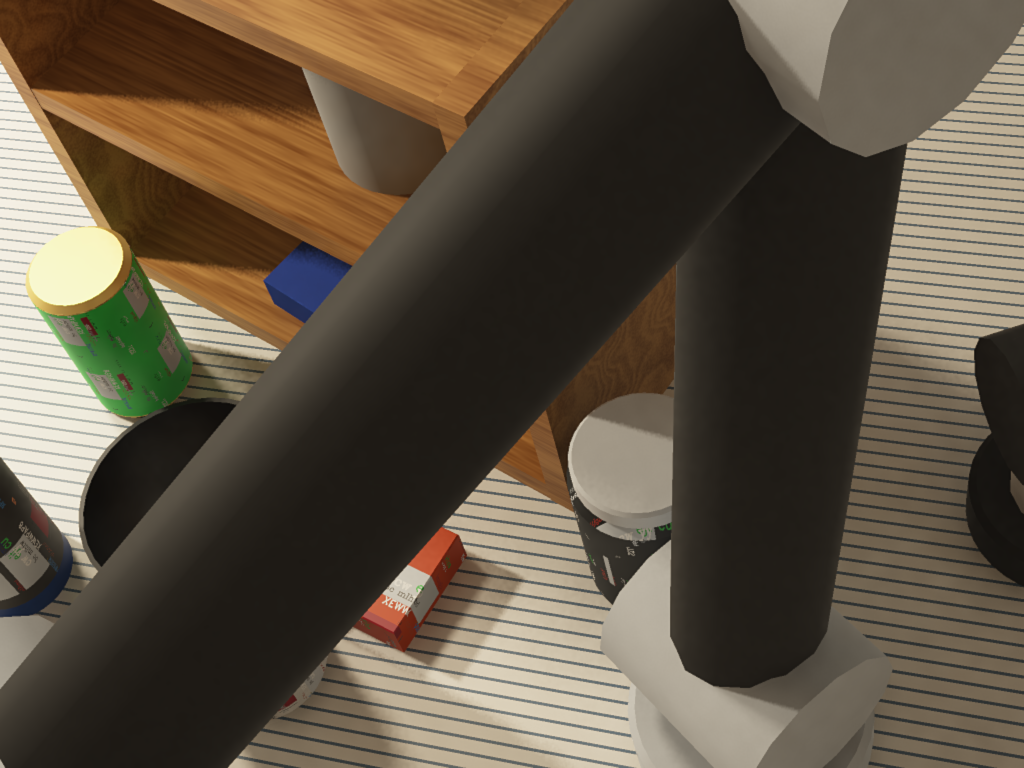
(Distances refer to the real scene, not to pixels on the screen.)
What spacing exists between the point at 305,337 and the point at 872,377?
0.576 meters

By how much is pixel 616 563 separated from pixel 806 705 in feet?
0.528

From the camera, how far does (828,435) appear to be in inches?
24.96

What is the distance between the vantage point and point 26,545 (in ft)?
3.217

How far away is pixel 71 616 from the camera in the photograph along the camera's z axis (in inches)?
21.14

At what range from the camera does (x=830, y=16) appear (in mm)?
432

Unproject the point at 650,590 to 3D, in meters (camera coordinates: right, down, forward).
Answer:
(0.067, 0.099, 0.814)

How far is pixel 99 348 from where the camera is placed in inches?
40.13

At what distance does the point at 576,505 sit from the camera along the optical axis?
0.883 meters

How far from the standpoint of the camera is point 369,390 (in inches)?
19.37

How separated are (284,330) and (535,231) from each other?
0.628m

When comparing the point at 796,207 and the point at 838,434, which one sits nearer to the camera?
the point at 796,207

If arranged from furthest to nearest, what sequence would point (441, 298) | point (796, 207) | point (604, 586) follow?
point (604, 586)
point (796, 207)
point (441, 298)

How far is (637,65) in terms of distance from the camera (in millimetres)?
466

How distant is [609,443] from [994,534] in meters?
0.217

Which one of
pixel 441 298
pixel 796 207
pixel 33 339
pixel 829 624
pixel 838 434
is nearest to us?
pixel 441 298

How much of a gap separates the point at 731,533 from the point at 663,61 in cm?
26.8

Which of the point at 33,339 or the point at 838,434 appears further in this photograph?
the point at 33,339

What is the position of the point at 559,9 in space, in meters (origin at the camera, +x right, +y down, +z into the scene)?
(0.021, -0.164, 0.738)

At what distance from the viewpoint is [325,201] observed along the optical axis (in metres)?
0.920

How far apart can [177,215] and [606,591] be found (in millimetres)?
421

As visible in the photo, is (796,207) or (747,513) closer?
(796,207)

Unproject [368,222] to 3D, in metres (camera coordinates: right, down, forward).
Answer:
(-0.077, -0.087, 0.907)
